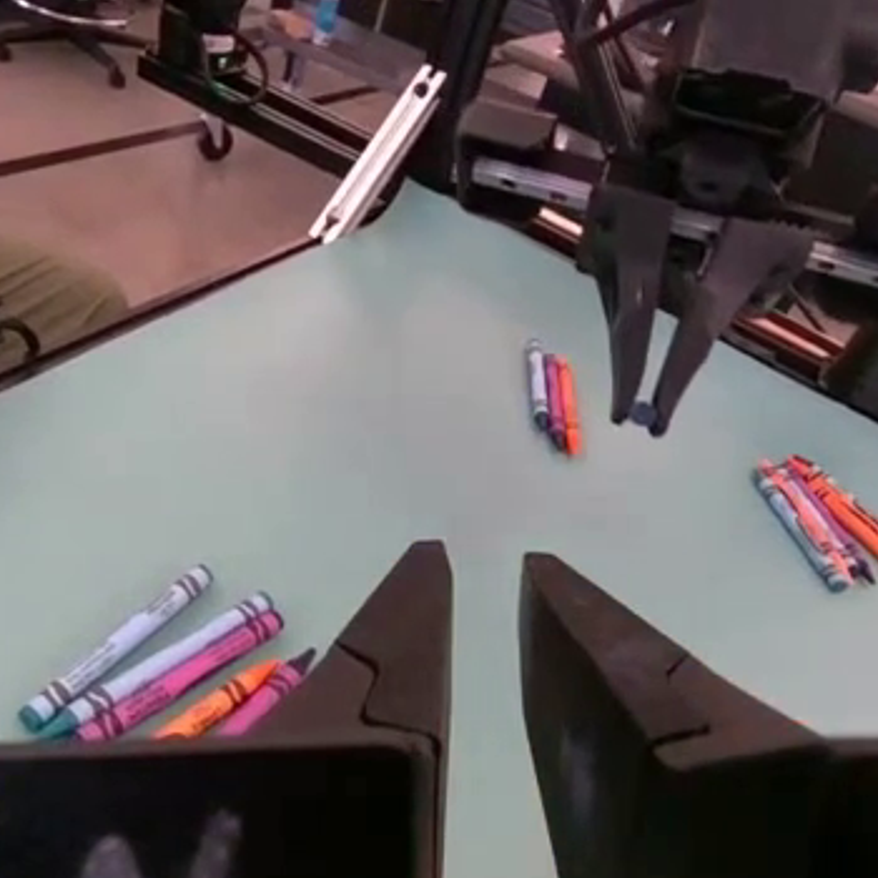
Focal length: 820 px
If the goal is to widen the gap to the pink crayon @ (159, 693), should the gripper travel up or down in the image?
Up.
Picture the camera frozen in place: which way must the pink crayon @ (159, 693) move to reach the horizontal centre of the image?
Right.
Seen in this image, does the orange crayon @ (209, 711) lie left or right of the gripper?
Left.
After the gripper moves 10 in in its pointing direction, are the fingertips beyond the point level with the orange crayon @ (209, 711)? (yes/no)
Yes.
